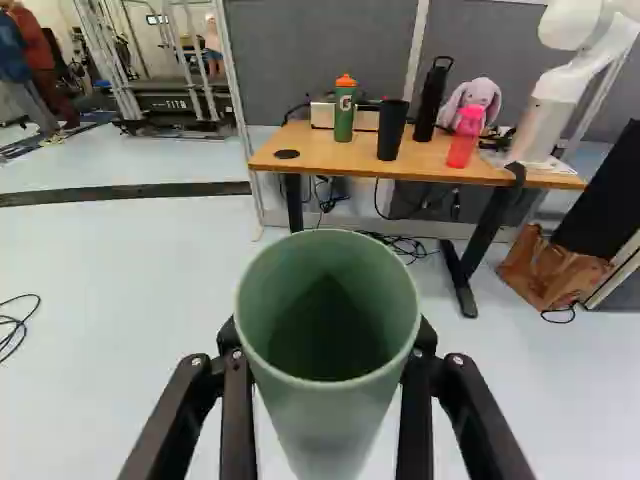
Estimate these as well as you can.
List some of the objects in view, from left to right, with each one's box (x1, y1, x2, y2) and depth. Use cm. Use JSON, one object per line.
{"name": "treadmill", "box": [74, 0, 236, 139], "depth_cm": 282.5}
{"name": "green bottle", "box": [334, 74, 357, 142], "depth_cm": 82.8}
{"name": "black tumbler", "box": [377, 100, 409, 161], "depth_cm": 69.9}
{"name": "black water bottle", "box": [413, 56, 454, 142], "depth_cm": 83.2}
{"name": "plush bunny", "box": [436, 77, 502, 130], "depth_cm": 88.3}
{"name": "pink bottle", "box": [446, 105, 485, 169], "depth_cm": 67.1}
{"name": "brown paper bag", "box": [497, 225, 612, 312], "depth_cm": 112.3}

